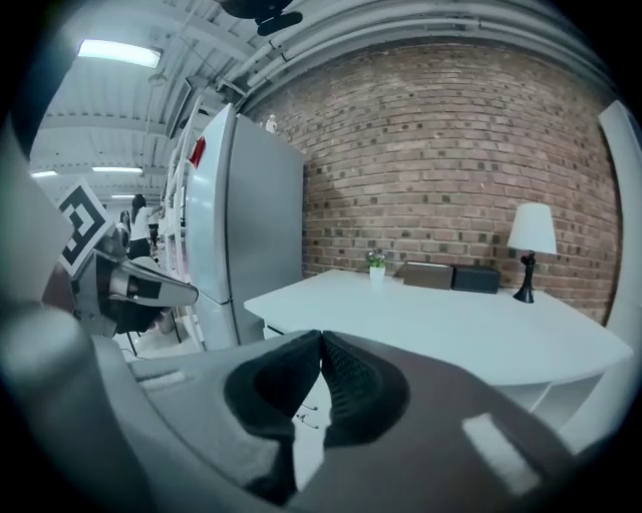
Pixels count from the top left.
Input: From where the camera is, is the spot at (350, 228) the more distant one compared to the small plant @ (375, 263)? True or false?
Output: true
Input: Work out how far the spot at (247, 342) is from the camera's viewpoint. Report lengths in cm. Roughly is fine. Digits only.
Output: 63
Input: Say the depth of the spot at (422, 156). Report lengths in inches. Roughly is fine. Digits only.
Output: 23
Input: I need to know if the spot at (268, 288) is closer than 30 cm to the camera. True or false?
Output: false
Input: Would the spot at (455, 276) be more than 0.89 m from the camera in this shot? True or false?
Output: false
